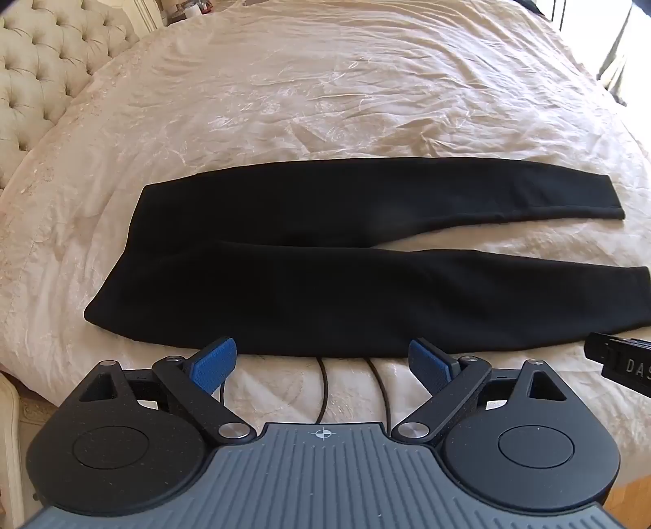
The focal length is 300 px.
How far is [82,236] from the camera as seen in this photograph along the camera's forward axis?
48.9cm

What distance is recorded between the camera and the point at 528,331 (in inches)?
11.39

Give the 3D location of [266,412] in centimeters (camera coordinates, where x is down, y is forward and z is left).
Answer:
(14.8, 29.2, 6.2)

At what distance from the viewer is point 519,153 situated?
412 mm

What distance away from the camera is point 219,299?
355 millimetres

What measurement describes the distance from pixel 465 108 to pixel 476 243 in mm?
305

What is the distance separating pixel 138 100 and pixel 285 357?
892 mm

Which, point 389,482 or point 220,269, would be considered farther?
point 220,269

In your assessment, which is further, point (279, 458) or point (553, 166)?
point (553, 166)

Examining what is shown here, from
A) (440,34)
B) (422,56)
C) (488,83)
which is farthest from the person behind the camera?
(440,34)

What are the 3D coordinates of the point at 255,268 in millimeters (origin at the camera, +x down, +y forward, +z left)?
(-4, 362, 85)

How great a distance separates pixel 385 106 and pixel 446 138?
5.29 inches

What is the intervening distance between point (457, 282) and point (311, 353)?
0.606ft

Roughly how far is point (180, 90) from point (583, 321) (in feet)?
3.36

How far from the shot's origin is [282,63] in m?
0.64

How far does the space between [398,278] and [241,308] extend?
0.19 metres

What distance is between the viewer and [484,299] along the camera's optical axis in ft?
1.03

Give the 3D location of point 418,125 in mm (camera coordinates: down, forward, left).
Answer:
(-248, 456, -158)

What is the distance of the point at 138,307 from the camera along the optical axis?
364mm

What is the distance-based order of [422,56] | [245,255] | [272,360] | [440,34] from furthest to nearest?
[440,34] > [422,56] > [245,255] > [272,360]

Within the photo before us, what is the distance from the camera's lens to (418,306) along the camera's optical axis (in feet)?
1.07

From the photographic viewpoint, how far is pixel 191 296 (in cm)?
36.2

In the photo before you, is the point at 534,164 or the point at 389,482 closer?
the point at 389,482
